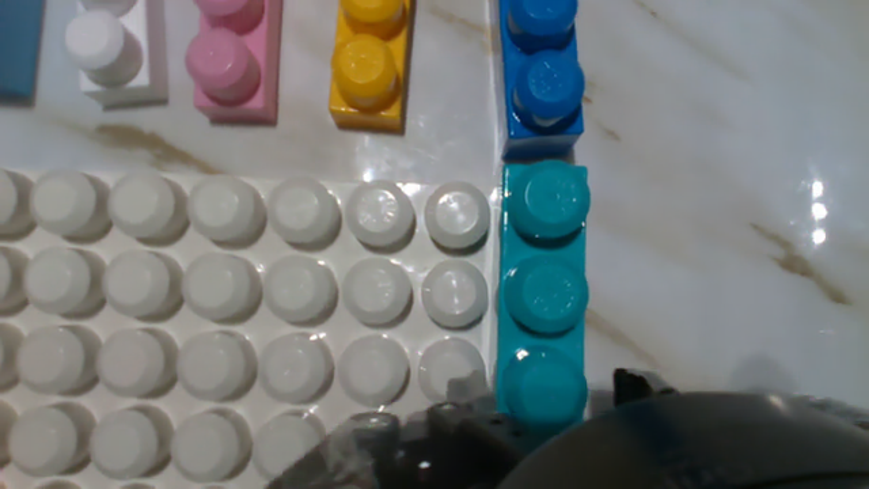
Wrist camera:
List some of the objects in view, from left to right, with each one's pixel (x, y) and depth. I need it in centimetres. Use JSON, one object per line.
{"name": "blue toy brick", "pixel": [26, 86], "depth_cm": 28.8}
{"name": "white toy brick", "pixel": [118, 49], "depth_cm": 25.8}
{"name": "white studded baseplate", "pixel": [147, 351], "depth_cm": 24.6}
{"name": "pink toy brick", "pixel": [232, 63], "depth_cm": 25.4}
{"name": "yellow toy brick", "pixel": [370, 63], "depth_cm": 25.3}
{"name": "blue toy brick", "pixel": [542, 84], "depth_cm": 23.4}
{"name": "blue toy brick", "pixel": [543, 287], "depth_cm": 20.9}

